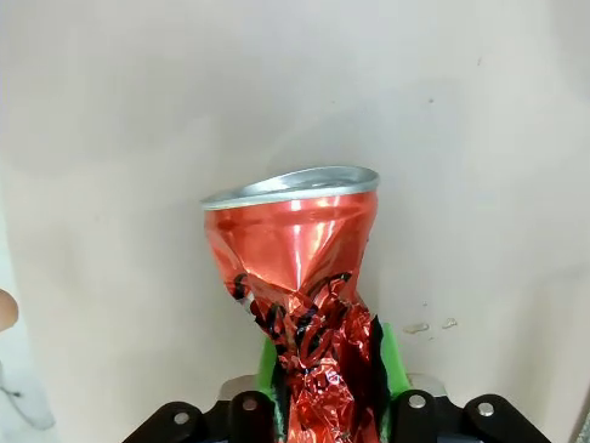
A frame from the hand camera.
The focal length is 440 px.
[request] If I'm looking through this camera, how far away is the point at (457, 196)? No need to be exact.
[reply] 0.15 m
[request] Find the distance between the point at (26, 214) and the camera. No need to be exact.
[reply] 0.15 m
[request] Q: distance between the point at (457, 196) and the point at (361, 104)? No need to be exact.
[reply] 0.05 m
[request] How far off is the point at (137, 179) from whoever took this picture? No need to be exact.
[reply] 0.15 m
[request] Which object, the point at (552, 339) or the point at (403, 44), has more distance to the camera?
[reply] the point at (552, 339)
